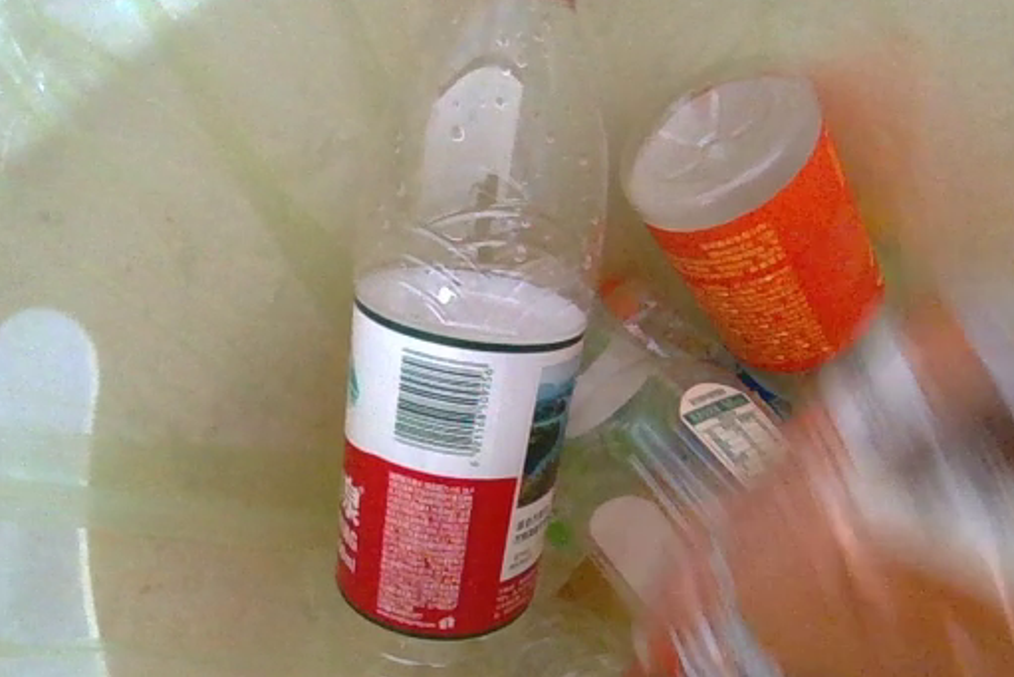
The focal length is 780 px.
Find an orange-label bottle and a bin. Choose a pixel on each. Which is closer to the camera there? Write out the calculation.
Orange-label bottle: at (751, 223), depth ≈ 21.3 cm
Bin: at (116, 253), depth ≈ 16.8 cm
Comparison: 16.8 < 21.3
Closer: bin
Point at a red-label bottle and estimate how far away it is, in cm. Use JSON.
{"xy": [453, 471], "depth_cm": 19.8}
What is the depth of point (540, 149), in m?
0.200
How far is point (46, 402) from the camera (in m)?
0.160
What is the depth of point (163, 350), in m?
0.188
